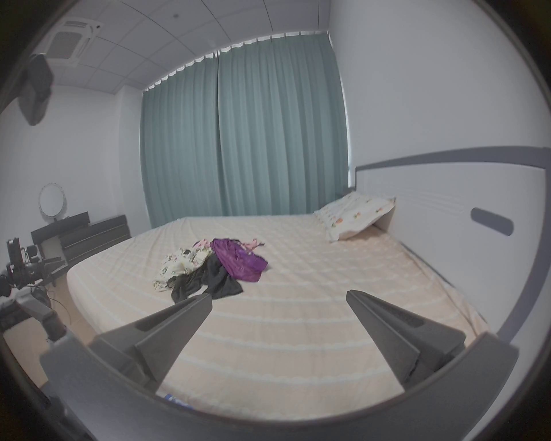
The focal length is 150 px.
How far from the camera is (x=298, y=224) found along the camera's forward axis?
1.15 metres

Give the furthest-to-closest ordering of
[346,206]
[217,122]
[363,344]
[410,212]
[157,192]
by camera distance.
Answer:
1. [157,192]
2. [217,122]
3. [346,206]
4. [410,212]
5. [363,344]

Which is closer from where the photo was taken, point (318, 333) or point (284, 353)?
point (284, 353)

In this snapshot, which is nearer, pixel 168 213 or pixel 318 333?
pixel 318 333

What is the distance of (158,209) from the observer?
7.192 feet

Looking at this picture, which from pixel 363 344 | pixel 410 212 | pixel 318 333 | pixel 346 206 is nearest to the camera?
pixel 363 344

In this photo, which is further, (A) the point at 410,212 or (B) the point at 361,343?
(A) the point at 410,212

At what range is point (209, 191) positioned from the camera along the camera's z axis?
6.318ft

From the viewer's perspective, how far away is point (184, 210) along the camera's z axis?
82.29 inches

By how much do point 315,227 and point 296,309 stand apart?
71.7cm

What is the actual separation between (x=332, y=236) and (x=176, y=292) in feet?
2.58

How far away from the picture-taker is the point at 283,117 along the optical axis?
5.060ft

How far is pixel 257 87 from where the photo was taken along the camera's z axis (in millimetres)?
1474

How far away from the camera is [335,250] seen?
0.68 meters

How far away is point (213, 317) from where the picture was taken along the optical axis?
356 mm

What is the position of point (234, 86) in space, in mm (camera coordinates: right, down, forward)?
(-539, -1773, 1506)

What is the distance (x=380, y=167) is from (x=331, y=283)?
0.81 meters

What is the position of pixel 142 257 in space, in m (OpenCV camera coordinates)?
(-0.788, 0.218, 0.689)

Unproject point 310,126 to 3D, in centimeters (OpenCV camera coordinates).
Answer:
(41.4, -109.2, 153.1)

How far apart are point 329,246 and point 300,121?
1511mm

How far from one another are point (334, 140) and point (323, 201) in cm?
74.6

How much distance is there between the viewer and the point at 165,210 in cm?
216.9

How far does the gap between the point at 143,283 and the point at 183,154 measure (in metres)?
2.02
